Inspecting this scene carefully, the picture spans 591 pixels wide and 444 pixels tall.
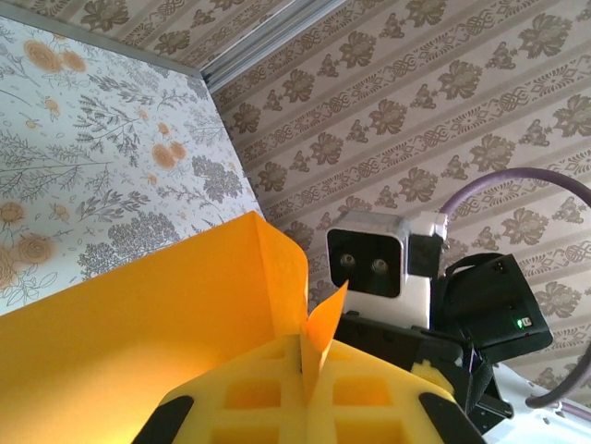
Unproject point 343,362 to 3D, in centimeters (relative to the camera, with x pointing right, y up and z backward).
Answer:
(1.0, -2.9, -7.5)

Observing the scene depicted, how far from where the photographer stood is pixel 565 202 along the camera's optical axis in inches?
23.27

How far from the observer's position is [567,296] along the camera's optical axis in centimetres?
61.6

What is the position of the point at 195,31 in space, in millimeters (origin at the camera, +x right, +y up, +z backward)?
(-185, 341, -639)

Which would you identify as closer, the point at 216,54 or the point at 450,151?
the point at 450,151

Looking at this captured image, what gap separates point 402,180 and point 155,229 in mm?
453

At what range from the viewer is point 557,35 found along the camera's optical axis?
1.846 feet

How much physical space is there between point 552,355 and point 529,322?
53.4 centimetres

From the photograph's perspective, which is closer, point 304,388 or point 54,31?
point 304,388

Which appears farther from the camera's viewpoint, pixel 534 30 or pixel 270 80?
pixel 270 80

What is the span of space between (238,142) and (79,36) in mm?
367

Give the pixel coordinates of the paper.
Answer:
(138, 342)

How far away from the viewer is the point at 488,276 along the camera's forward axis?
25.2cm

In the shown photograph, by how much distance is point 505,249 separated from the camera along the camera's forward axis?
2.097 feet

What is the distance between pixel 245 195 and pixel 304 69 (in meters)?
0.28

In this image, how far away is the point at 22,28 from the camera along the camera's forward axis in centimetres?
41.2

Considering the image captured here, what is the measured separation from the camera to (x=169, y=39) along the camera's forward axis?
0.63m

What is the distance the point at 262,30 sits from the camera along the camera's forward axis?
71.4cm
